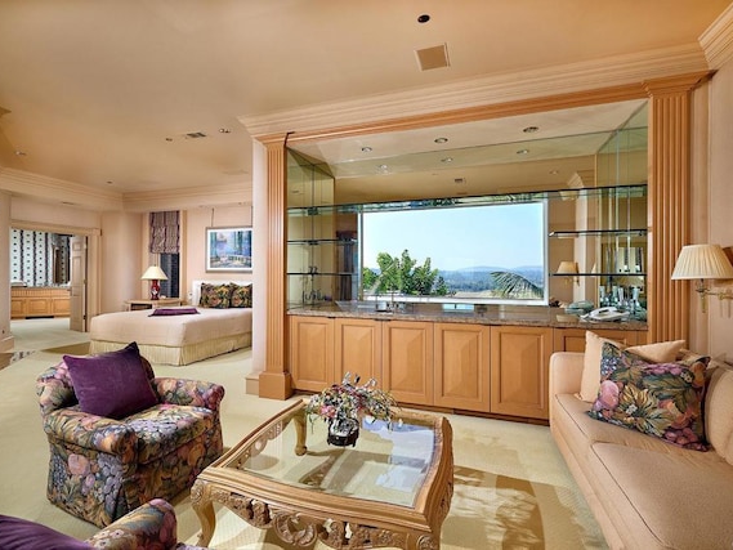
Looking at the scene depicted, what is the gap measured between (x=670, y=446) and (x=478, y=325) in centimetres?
159

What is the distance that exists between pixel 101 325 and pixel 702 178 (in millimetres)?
6957

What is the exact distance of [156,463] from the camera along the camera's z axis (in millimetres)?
1971

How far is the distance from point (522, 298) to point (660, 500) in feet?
9.09

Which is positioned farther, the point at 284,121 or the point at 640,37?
the point at 284,121

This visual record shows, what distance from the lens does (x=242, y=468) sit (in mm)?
1696

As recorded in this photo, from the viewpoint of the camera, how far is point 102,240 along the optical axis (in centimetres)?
794

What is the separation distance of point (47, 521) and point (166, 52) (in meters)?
2.92

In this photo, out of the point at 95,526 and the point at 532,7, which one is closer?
the point at 95,526

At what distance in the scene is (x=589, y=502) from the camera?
75.6 inches

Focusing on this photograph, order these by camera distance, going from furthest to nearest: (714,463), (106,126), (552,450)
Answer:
(106,126) > (552,450) > (714,463)

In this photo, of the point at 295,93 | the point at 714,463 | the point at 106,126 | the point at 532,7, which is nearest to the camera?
the point at 714,463

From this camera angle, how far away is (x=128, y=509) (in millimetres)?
1802

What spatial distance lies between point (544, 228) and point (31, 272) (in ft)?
43.8

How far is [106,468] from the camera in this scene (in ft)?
5.99

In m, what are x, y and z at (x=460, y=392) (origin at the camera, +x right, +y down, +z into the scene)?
(0.82, 1.02, 3.40)

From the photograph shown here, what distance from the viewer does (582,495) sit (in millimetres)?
2200

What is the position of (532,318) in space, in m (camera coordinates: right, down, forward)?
(1.46, 0.38, 3.44)

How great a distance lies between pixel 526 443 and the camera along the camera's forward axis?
2872 millimetres

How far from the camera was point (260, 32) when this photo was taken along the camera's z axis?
8.28 feet

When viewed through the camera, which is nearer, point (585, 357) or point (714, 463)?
point (714, 463)

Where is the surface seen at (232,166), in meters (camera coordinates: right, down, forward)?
(-2.03, -1.64, 5.87)

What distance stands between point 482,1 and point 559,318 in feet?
8.06
